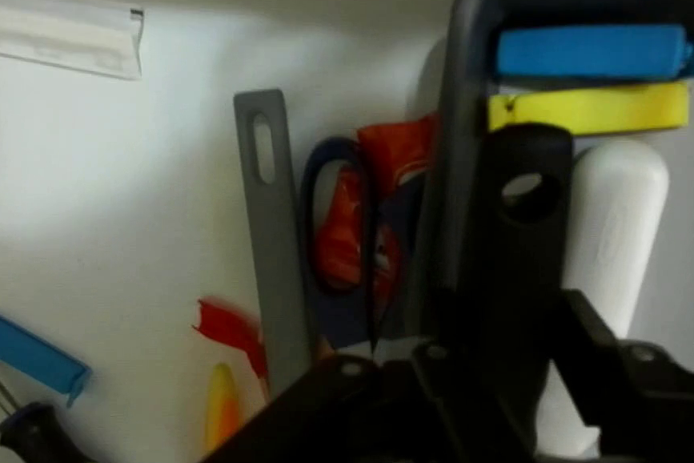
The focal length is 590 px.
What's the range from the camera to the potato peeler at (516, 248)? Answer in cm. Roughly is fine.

Looks like 15 cm.

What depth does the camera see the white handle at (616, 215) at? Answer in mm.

185 mm or so.

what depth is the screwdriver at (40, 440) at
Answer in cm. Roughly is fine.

I'd estimate 27 cm.

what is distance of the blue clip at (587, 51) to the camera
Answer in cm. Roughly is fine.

Somewhere near 17 cm.

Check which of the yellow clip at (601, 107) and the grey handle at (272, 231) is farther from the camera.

I think the grey handle.

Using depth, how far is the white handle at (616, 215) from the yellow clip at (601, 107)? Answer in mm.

I get 34 mm.

